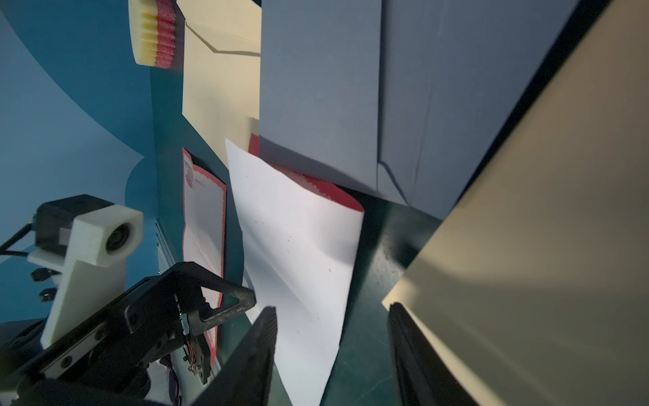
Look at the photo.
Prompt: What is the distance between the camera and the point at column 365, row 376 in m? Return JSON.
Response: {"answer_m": 0.126}

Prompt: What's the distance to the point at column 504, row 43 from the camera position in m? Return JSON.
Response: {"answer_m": 0.067}

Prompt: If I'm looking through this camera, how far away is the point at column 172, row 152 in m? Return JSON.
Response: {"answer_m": 0.394}

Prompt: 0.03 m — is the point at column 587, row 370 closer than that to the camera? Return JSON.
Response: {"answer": false}

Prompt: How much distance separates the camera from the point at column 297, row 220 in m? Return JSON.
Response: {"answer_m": 0.137}

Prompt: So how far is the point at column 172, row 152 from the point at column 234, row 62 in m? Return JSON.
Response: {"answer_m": 0.280}

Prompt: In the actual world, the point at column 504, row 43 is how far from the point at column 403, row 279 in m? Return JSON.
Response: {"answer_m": 0.087}

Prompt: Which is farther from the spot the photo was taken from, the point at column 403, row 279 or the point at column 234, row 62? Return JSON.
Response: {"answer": "point at column 234, row 62"}

